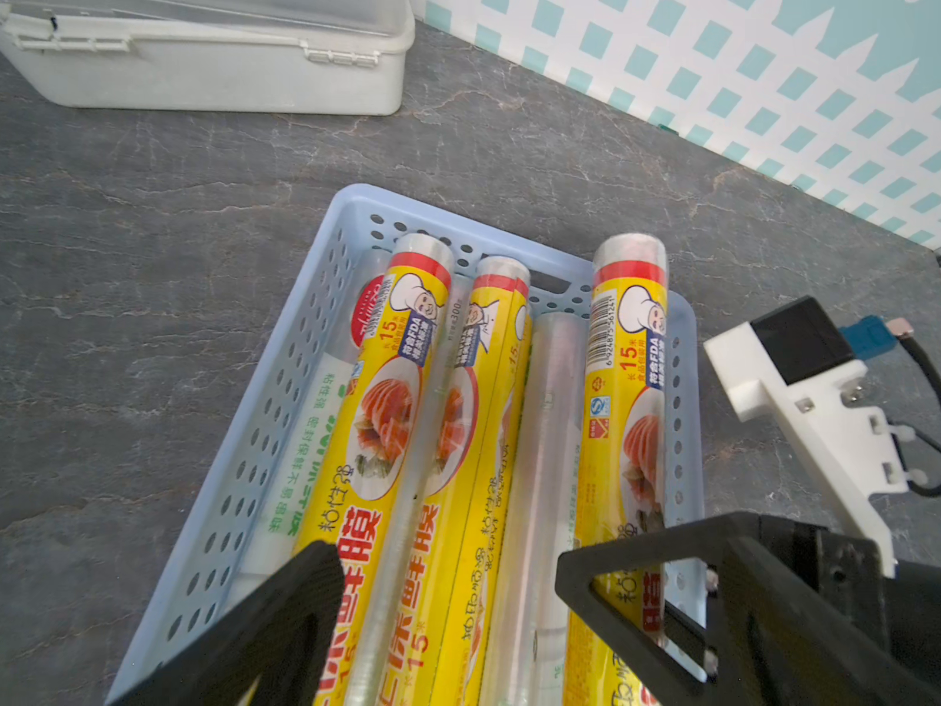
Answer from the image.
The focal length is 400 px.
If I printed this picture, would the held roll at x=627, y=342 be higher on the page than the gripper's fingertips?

yes

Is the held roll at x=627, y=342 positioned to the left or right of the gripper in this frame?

right

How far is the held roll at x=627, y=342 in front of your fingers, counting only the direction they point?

about 11.4 cm

